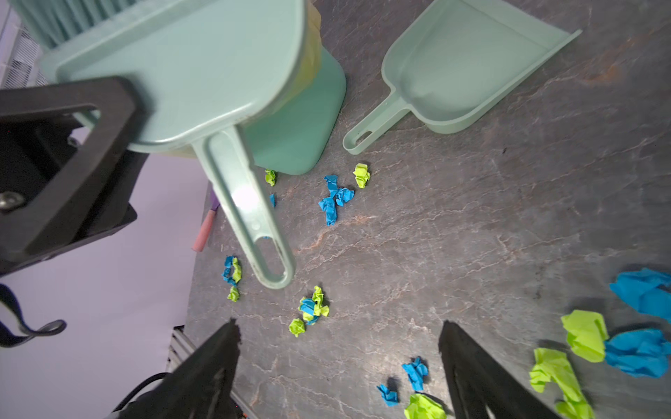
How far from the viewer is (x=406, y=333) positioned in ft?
0.794

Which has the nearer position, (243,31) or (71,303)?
(243,31)

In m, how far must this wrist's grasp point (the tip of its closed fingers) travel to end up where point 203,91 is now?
0.113

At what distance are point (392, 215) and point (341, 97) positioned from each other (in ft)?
0.626

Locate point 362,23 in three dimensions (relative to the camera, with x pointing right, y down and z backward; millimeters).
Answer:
(36, -259, -366)

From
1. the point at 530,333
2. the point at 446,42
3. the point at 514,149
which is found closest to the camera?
the point at 530,333

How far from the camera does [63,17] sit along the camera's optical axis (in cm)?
9.8

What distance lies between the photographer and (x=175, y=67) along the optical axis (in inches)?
4.03

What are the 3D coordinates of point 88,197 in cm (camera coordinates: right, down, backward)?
(-11.6, -0.2, -10.9)

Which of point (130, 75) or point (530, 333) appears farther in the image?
point (530, 333)

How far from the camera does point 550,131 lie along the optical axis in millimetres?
192

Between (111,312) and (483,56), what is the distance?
0.907 meters

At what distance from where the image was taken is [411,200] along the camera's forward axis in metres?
0.263

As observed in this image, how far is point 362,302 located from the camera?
0.924 ft

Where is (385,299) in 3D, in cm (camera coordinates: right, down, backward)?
(5.2, 10.2, -26.3)

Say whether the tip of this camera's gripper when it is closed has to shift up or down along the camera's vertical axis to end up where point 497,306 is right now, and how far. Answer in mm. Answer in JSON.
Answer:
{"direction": "down", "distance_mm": 32}

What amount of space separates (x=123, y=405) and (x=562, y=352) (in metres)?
0.609

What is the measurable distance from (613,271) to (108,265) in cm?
89.4

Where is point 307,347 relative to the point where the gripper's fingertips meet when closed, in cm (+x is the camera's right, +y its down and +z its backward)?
(-4.3, 14.0, -23.4)

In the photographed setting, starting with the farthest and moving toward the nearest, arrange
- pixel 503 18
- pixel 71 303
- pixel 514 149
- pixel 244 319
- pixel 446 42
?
pixel 71 303, pixel 244 319, pixel 446 42, pixel 503 18, pixel 514 149

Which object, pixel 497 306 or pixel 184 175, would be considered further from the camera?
pixel 184 175

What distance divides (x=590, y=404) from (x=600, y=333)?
0.047 meters

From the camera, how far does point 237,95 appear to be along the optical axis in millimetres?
102

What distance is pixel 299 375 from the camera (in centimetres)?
33.1

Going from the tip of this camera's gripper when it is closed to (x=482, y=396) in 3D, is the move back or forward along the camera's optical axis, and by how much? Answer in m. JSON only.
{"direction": "back", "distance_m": 0.024}

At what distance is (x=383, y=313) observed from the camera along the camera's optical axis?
262mm
